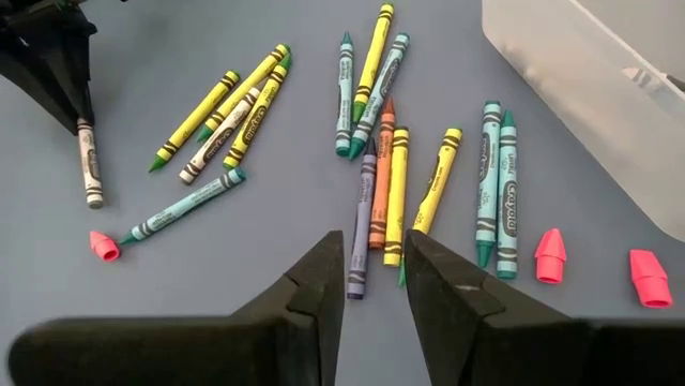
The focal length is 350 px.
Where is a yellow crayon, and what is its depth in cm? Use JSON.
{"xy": [400, 138], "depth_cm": 19.9}
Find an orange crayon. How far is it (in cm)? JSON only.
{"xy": [379, 212], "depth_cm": 18.7}
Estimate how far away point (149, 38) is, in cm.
29.2
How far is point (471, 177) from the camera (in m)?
0.19
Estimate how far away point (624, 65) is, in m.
0.13
